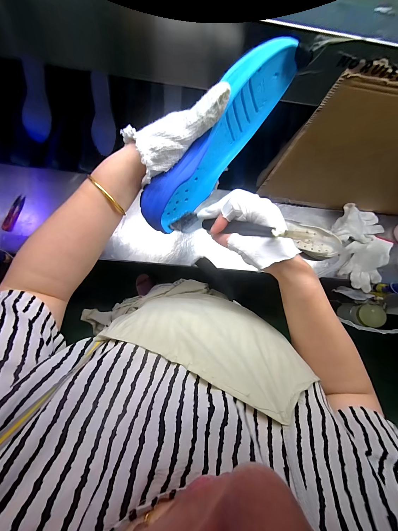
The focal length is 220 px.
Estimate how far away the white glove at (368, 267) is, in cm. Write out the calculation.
Edges: (373, 236), (355, 288)
Actual size: about 16.5 cm
Size in the image = sqrt((373 - 355)^2 + (288 - 236)^2) = 55 px
Depth = focal length * actual size / size in the image = 220 * 16.5 / 55 = 66.0 cm
